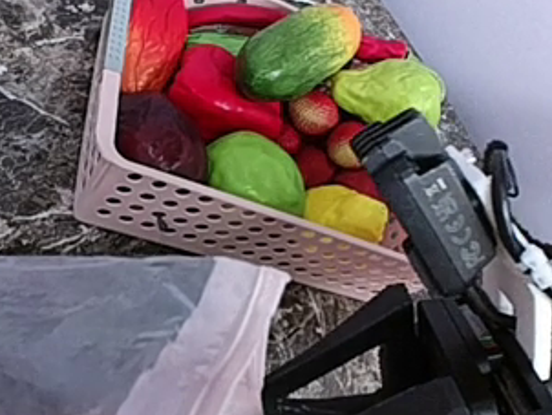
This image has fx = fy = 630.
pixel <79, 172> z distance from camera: 383 mm
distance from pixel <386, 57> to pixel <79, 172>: 267 mm
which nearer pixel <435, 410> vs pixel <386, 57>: pixel <435, 410>
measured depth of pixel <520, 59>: 763 mm
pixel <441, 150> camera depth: 173 mm
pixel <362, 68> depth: 485 mm
